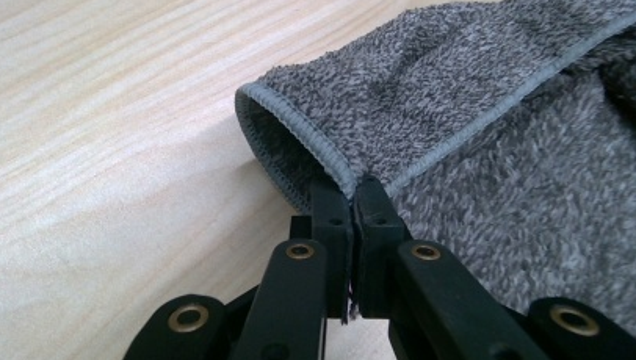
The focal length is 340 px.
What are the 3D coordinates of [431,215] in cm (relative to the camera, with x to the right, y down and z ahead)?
(4.2, 1.3, 12.6)

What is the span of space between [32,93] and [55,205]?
4.8 centimetres

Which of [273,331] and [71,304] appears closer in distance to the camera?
[273,331]

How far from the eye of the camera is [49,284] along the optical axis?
0.346 feet

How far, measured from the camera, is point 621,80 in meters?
0.173

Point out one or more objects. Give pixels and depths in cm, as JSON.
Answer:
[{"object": "towel", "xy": [481, 151], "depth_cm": 14.7}]

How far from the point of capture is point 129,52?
0.142 metres

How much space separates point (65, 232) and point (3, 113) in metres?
0.052

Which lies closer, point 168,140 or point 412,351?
point 412,351

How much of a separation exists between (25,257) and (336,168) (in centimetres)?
10.3

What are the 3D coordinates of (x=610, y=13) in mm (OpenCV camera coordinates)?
(107, -61, 126)

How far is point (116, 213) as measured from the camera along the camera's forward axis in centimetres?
11.8

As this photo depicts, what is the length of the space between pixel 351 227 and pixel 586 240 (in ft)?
0.432

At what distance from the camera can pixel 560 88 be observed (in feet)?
0.545

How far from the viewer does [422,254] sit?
7.3 cm

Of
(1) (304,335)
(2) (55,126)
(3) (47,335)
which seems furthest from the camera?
(2) (55,126)

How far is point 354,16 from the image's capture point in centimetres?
17.8

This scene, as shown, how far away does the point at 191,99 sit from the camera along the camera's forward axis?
14.0cm
